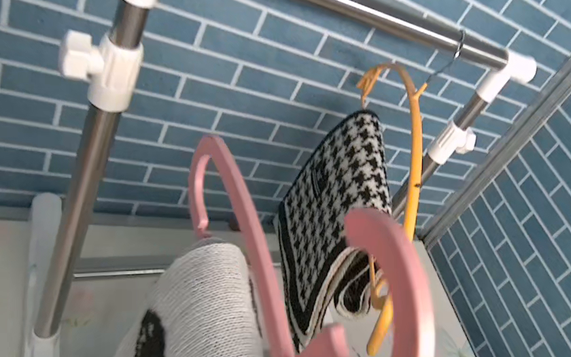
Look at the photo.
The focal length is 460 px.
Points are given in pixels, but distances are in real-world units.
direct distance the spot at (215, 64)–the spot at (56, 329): 33.4 centimeters
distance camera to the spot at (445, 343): 86.9 centimeters
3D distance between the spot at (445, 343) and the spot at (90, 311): 60.5 centimeters
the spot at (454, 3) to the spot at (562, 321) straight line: 56.7 centimeters
